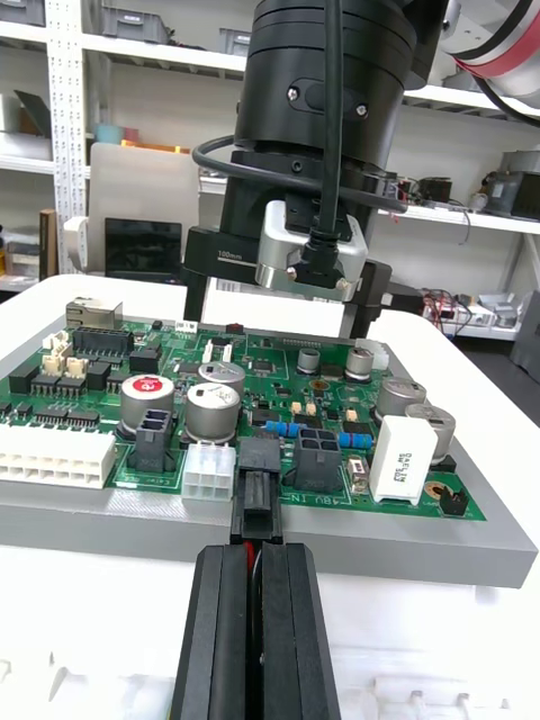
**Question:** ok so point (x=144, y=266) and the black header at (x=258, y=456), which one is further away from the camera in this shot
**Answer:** point (x=144, y=266)

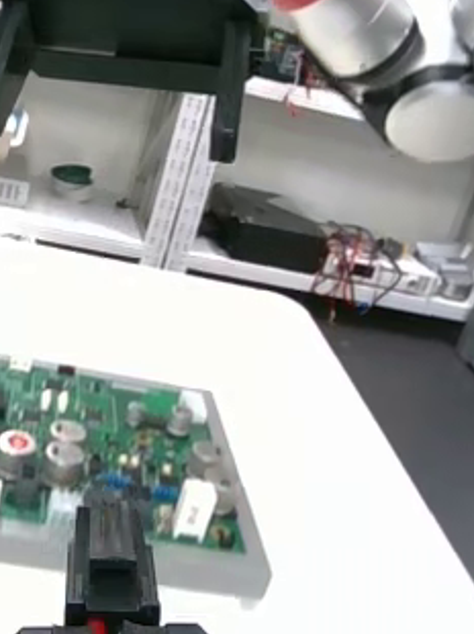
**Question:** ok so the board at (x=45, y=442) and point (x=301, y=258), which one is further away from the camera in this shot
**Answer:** point (x=301, y=258)

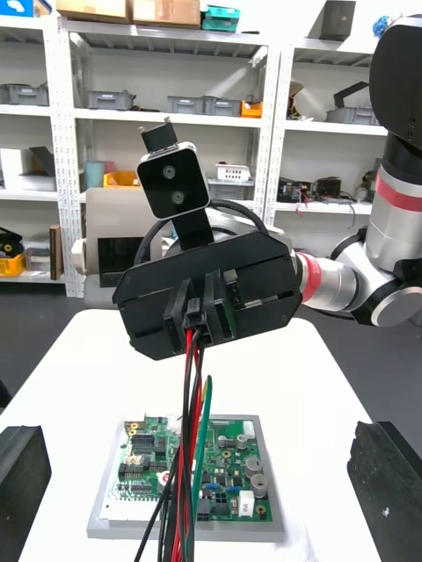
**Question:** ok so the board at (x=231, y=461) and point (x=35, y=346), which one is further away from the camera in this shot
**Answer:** point (x=35, y=346)

